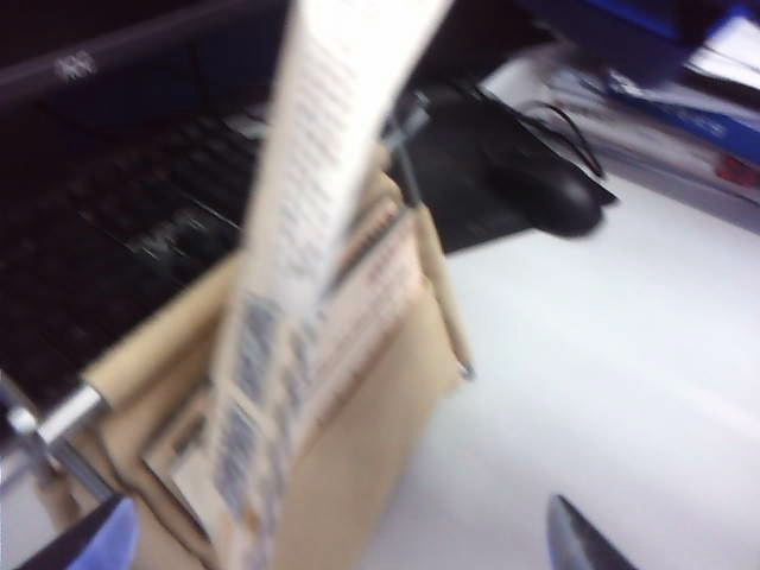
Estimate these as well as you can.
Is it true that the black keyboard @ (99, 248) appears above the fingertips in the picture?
Yes.
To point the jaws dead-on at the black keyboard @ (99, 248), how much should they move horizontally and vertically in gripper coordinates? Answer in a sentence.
Move 17.8 centimeters left and 6.7 centimeters down.
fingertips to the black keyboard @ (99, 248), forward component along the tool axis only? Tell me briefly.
Roughly 24.7 centimeters ahead of the tips.
